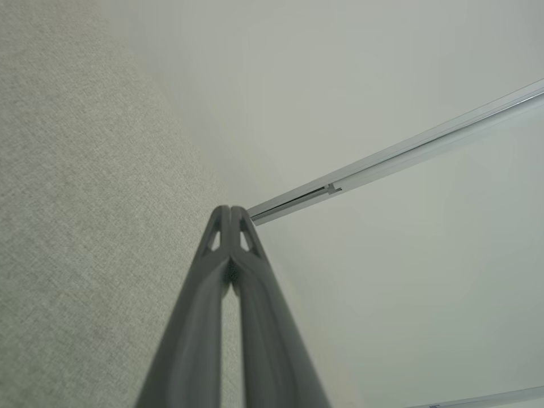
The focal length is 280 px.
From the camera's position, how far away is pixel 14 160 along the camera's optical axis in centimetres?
14.2

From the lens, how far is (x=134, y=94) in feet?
0.948

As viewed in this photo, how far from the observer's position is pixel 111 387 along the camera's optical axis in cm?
14.6

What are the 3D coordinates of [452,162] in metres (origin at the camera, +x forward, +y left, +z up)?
(0.695, -0.418, 0.097)

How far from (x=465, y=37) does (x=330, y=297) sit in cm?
74.2

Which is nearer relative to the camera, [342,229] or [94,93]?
[94,93]

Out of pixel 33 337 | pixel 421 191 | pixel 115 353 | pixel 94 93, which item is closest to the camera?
pixel 33 337

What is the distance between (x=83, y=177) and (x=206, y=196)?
0.543 feet

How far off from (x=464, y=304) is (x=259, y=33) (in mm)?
875

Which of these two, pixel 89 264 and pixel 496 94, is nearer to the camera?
pixel 89 264

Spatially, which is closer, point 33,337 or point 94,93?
point 33,337

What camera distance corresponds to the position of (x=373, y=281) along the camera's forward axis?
0.869m

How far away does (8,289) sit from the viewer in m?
0.118

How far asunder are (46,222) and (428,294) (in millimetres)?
915

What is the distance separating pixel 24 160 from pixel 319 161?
0.630 meters

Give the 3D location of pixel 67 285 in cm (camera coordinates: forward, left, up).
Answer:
(14.5, 11.5, -4.7)

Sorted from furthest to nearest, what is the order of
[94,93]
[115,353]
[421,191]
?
[421,191] → [94,93] → [115,353]

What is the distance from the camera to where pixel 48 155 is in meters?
0.163

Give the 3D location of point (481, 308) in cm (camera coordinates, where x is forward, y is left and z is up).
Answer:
(81.7, -56.6, -28.3)

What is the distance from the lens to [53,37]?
21.3cm

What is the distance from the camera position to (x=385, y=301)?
88.7 cm

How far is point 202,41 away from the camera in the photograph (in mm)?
585

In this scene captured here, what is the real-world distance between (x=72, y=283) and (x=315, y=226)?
697mm
